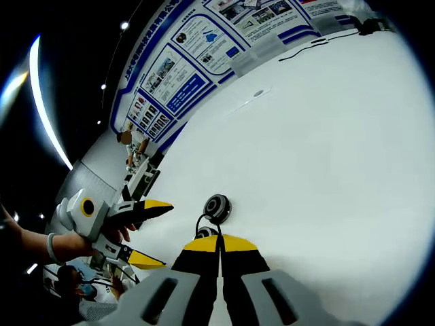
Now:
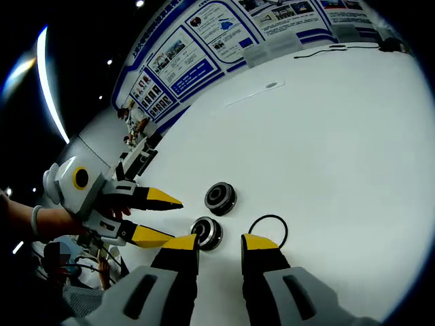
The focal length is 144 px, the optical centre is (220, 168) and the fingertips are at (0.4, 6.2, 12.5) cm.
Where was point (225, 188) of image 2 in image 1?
[220, 199]
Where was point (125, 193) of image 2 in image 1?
[126, 210]
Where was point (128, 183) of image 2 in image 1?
[129, 202]
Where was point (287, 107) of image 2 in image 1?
[274, 113]
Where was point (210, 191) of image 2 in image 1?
[207, 203]
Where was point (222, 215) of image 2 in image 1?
[219, 224]
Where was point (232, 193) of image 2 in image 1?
[226, 203]
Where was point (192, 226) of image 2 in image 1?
[194, 236]
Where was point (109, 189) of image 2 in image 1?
[113, 212]
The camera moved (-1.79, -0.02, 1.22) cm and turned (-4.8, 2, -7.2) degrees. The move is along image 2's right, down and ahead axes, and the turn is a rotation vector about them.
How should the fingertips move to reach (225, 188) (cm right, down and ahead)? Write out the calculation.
Match in image 1: (220, 199)
Lens distortion: small
With the camera's turn undone = (220, 199) rotated by (4.8, -2, 7.2) degrees = (212, 186)
Disparity in x = 212 - 225 = -13 px
Pixels from centre = 212 - 220 = -8 px
Depth = (focal length * move right - pixels from centre * move ahead) / disparity = (144 * (-1.79) - (-8) * 1.22) / (-13) = (-257.76 - (-9.76)) / (-13) = -248 / (-13) = 19.1 cm
Right of the camera = (x - centre x) * depth / focal length = (225 - 220) * 19.1 / 144 = 0.7 cm
Down from the camera = (y - centre y) * depth / focal length = (188 - 168) * 19.1 / 144 = 2.7 cm
Offset = (right, down, depth) - fingertips = (0.7, 2.7, 19.1) - (0.4, 6.2, 12.5) = (0.3, -3.5, 6.6) cm
Between the fingers? no
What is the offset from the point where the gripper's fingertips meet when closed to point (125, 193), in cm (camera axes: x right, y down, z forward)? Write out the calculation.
Match in image 1: (126, 210)
Lens distortion: too large to triangulate
Estimated depth ≈ 16.3 cm
Right of the camera ≈ -12.8 cm
Down from the camera ≈ 3.4 cm
Offset = (right, down, depth) - fingertips = (-12.8, 3.4, 16.3) - (0.4, 6.2, 12.5) = (-13.2, -2.8, 3.8) cm
Between the fingers? no
